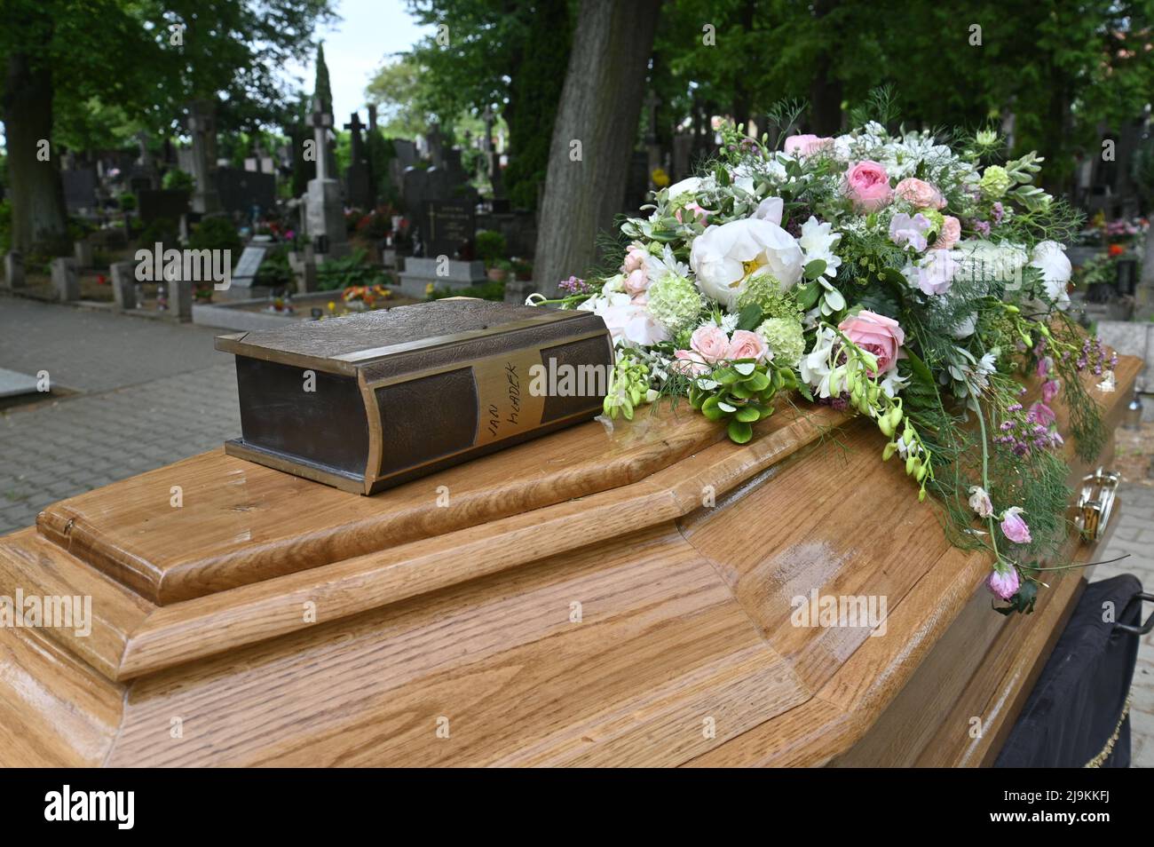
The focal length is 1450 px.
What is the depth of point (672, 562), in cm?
138.6
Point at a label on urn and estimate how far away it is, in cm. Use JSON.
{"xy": [507, 396], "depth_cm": 143.2}
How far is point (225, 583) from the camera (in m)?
1.25
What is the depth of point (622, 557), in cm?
137.7
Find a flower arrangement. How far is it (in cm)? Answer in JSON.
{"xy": [870, 315], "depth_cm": 160.3}
